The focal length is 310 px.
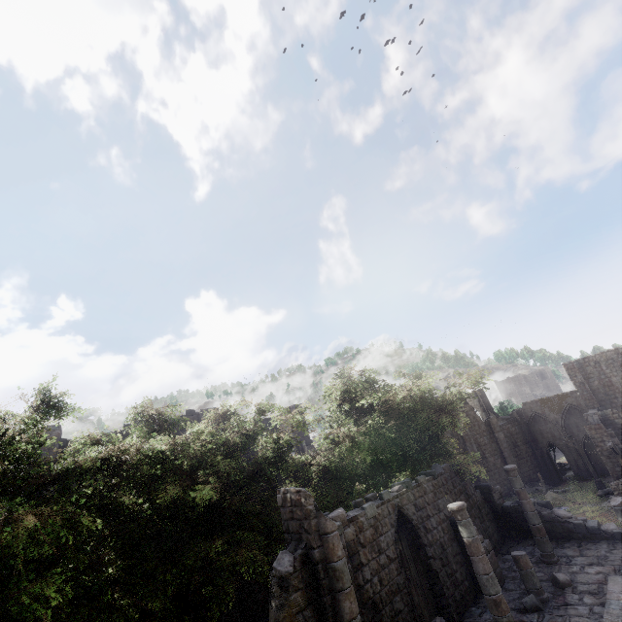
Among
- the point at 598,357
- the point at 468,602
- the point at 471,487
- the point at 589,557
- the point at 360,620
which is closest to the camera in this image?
the point at 360,620

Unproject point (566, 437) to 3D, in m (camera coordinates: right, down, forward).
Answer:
(32.35, 16.08, 39.44)

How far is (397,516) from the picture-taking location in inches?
479

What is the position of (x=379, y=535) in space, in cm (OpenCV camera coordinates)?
(244, 796, 1105)

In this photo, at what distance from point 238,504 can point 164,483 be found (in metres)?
3.44

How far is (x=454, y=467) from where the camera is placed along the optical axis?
1619 centimetres

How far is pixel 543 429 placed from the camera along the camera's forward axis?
135ft

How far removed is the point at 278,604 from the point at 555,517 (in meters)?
16.1

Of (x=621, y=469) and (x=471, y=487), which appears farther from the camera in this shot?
(x=621, y=469)

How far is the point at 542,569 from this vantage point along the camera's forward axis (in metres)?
13.8

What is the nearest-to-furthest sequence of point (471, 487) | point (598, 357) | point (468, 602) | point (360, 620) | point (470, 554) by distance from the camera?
point (360, 620) < point (470, 554) < point (468, 602) < point (471, 487) < point (598, 357)

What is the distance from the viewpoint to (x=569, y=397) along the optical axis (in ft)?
132

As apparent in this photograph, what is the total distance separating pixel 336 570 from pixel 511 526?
14.5 metres

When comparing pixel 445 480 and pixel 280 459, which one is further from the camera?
pixel 445 480

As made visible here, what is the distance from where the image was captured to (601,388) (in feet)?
126

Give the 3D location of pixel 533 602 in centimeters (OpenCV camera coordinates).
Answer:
(802, 1051, 1123)

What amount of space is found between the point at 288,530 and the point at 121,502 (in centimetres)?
558

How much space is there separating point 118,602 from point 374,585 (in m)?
8.18

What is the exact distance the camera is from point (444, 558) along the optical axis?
1284cm

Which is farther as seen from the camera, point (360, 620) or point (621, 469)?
point (621, 469)

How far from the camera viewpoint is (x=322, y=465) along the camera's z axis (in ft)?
57.5

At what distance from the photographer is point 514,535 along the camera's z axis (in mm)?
17250

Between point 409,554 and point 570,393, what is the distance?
4096 cm
